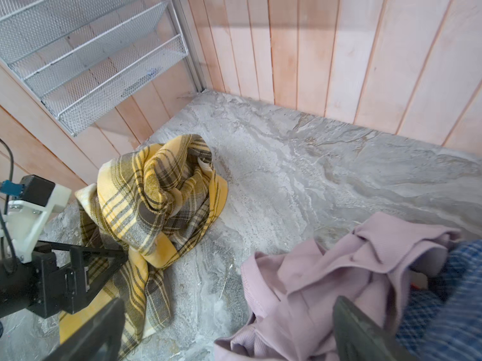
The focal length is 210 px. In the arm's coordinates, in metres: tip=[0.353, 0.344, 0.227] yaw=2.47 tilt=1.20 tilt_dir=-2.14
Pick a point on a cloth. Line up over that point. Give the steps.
Cloth: pixel (284, 346)
Going straight down, the gripper lands at: (264, 348)
Error right in the picture ~ 0.017 m
Error up in the picture ~ -0.002 m
Picture right, in the arm's axes = (cos(yaw), sin(yaw)) = (cos(2.47), sin(2.47)) = (-0.783, 0.622)
Picture up, in the arm's axes = (-sin(yaw), cos(yaw)) = (-0.622, -0.783)
Move = error right * picture right + error up * picture up = 0.017 * (-0.783, 0.622) + (-0.002) * (-0.622, -0.783) = (-0.012, 0.012) m
Target = tip + move = (0.353, 0.344) + (-0.012, 0.012) = (0.341, 0.356) m
Distance to move = sqrt((-0.012)**2 + 0.012**2) = 0.017 m
Lined up before the move (within 0.02 m)? 0.017 < 0.02, so yes
